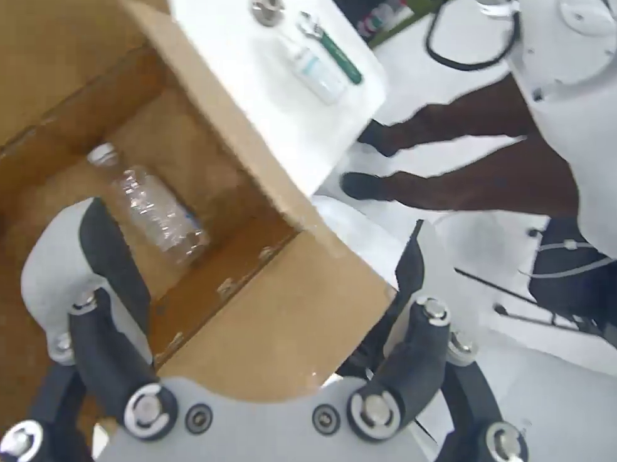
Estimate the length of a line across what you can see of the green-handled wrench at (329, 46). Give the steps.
True span ≈ 15.1 cm
Opposite edges: (299, 16), (362, 79)
Span in the image = √((362 - 299)² + (79 - 16)²) = 89 px
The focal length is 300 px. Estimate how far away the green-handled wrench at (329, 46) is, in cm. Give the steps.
Depth = focal length · true span / span in the image = 300 · 15.1 / 89 = 50.9 cm
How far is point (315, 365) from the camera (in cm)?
28.3
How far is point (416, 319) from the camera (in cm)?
8.1
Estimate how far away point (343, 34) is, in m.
0.52
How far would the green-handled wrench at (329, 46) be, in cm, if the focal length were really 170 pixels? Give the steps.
Depth = focal length · true span / span in the image = 170 · 15.1 / 89 = 28.8 cm
